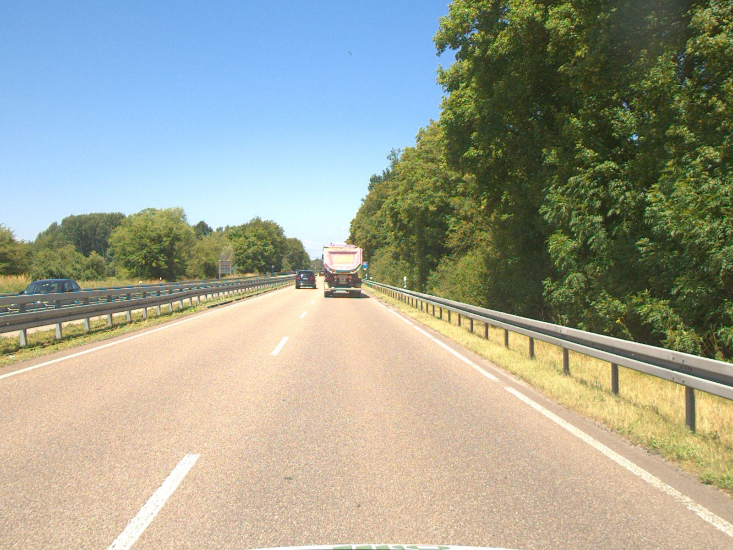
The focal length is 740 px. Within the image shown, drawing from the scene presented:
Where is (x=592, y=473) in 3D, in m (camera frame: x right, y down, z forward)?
(1.79, 1.50, 5.92)

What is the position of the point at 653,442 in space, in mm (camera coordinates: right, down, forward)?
(2616, 1452, 6800)

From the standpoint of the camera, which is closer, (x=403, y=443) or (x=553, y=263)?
(x=403, y=443)

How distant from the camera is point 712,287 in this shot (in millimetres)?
12178

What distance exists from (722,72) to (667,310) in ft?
12.8

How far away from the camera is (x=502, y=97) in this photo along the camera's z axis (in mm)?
20670

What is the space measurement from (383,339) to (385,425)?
1000 centimetres

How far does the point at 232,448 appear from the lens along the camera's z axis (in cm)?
653

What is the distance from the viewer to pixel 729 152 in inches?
481

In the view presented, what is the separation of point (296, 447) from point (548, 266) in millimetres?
18289

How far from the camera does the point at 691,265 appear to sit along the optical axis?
13493 mm

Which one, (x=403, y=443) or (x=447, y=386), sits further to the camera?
(x=447, y=386)

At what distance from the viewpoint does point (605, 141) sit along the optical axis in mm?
21962

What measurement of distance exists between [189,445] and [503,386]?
17.3 feet

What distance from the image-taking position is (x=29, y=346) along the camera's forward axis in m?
15.1

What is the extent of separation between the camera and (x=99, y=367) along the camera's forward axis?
39.7 ft

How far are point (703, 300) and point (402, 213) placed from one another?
141 feet

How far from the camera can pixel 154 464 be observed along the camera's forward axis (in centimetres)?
600

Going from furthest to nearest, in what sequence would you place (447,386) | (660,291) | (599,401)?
(660,291) → (447,386) → (599,401)

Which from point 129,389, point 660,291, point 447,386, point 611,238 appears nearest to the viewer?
point 129,389

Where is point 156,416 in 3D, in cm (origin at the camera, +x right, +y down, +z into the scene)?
(-227, 146, 797)

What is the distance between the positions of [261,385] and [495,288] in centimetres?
2064

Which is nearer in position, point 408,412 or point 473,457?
point 473,457
